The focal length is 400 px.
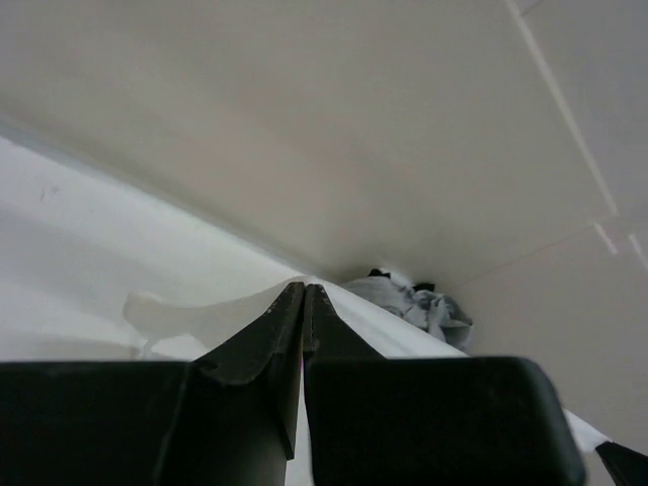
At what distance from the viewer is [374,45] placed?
47.5 centimetres

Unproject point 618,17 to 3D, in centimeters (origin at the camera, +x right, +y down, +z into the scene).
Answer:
(37.2, -28.5, 48.4)

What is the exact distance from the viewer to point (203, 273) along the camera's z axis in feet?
2.082

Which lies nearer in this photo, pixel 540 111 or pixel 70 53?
pixel 70 53

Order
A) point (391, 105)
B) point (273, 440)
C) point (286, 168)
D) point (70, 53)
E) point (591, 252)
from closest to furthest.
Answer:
point (273, 440), point (70, 53), point (391, 105), point (286, 168), point (591, 252)

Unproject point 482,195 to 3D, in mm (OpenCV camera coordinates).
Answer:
(304, -97, 721)

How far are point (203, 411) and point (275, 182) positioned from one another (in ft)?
2.061

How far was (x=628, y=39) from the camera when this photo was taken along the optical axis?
0.507m

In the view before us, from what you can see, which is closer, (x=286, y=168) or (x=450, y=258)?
(x=286, y=168)

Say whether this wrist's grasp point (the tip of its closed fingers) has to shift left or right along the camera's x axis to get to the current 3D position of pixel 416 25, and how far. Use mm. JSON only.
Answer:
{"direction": "right", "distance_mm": 122}

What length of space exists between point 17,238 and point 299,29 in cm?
40.7

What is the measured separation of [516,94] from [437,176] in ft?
0.558

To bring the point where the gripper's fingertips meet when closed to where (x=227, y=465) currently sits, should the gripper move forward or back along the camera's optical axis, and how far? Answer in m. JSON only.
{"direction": "back", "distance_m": 0.103}

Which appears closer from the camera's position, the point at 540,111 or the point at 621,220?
the point at 540,111

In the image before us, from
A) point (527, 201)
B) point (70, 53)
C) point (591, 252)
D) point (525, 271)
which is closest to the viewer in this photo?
point (70, 53)

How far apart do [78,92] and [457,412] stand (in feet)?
1.956

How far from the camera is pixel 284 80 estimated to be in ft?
1.649

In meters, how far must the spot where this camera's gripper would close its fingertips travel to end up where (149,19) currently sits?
0.429

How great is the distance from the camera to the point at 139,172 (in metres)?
0.607

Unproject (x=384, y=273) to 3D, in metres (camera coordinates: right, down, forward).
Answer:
(0.149, 0.055, 0.869)

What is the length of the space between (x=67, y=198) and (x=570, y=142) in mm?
759

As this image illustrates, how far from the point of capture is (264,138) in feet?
1.887

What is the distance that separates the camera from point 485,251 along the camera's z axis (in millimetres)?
878

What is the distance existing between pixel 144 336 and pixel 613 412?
31.43 inches

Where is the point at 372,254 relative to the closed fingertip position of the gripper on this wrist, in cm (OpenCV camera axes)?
(12.4, -0.4, 70.1)

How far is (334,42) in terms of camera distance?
0.467 meters

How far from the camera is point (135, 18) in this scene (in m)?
0.429
